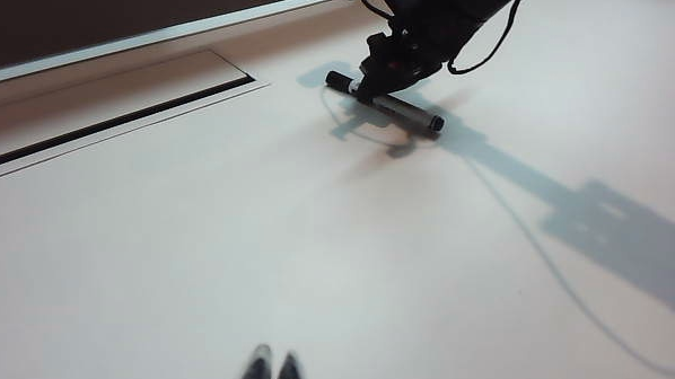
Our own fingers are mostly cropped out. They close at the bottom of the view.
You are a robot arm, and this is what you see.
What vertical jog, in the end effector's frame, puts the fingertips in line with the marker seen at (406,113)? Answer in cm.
Down: 12.0 centimetres.
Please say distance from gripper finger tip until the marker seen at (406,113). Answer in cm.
44.5 centimetres.
